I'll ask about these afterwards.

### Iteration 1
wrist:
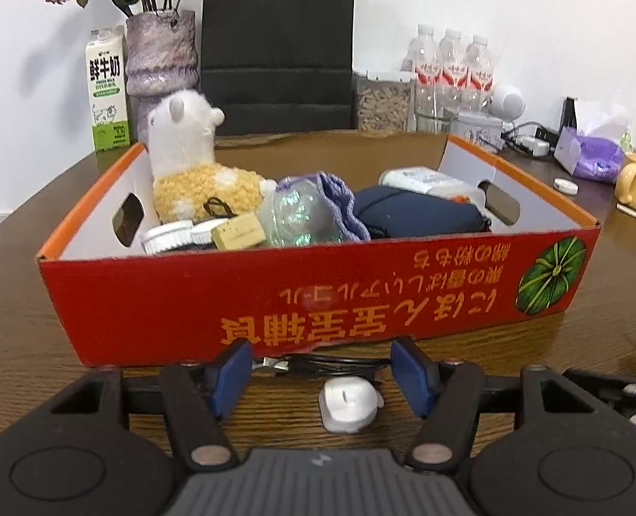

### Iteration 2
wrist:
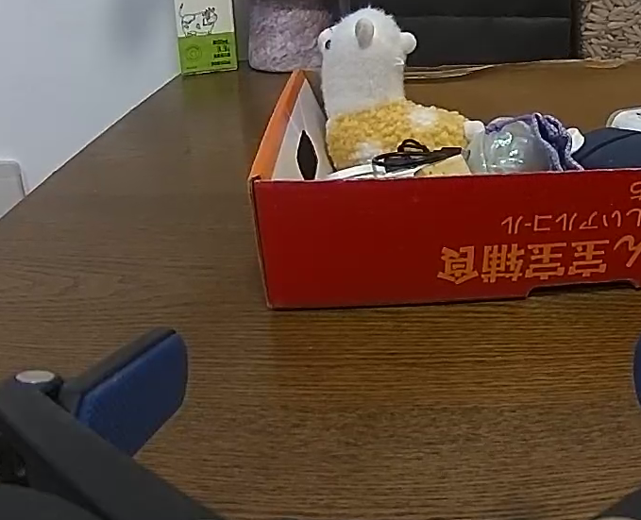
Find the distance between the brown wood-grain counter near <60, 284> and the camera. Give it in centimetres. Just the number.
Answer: 40.6
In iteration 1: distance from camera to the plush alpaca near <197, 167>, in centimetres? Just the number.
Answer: 28.6
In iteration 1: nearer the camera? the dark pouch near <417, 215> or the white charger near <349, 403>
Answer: white charger
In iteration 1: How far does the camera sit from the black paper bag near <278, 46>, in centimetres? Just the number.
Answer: 54.7
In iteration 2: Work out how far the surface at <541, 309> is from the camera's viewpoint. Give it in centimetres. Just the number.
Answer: 34.5
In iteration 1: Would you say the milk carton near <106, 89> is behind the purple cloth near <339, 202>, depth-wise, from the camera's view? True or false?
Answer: True.
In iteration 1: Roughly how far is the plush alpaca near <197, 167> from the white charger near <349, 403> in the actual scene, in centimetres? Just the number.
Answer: 21.4
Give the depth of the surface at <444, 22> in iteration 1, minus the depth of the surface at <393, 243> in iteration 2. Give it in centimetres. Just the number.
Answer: 29.1
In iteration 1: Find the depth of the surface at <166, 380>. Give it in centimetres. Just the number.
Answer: 8.9
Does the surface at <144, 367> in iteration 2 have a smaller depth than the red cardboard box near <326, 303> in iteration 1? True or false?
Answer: True.
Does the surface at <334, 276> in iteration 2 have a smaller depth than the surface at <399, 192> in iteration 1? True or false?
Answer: False.
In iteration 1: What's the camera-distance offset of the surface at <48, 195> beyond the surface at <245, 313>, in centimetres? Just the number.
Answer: 23.9
